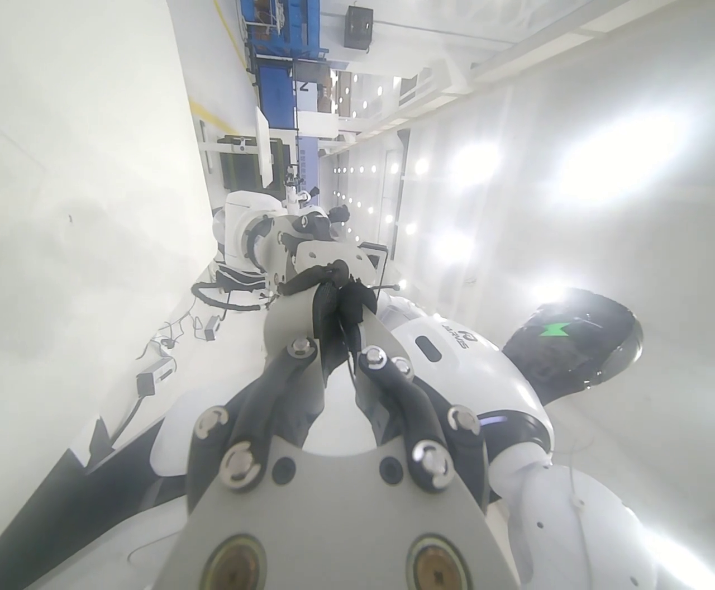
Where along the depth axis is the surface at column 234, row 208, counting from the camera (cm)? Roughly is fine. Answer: 32 cm
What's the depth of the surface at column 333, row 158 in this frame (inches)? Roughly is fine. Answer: 279 in
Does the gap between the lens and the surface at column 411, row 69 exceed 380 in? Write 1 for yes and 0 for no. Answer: 0
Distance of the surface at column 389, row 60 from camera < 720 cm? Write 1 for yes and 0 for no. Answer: 1
